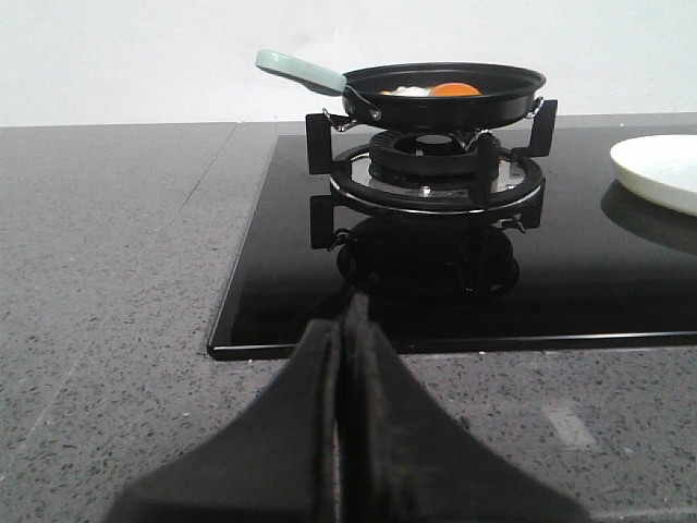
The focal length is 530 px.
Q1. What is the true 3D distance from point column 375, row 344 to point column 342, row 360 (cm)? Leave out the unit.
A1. 1

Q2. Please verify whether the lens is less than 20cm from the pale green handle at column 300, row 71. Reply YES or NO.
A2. NO

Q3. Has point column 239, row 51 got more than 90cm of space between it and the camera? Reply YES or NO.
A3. NO

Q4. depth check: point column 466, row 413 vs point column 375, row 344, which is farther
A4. point column 466, row 413

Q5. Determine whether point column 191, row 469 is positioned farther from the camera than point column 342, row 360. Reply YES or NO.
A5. NO

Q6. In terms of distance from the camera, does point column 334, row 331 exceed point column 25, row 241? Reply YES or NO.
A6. NO

